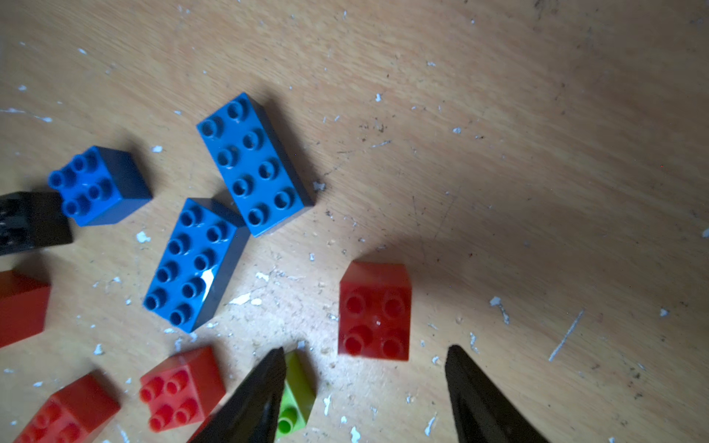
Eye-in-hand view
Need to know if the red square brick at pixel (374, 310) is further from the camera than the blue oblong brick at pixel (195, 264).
no
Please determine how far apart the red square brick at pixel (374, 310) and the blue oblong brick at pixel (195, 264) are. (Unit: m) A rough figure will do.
0.10
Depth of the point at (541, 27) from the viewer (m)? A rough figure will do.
0.13
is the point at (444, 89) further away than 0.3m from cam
no
